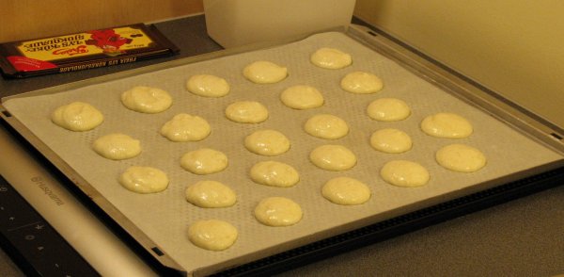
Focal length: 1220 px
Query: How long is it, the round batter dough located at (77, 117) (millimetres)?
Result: 48 millimetres.
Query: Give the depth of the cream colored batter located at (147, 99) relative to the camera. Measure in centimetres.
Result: 117.0 centimetres.
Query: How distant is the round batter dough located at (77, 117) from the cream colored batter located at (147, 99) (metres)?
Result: 0.076 metres.
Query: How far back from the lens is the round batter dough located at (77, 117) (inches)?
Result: 44.3 inches.
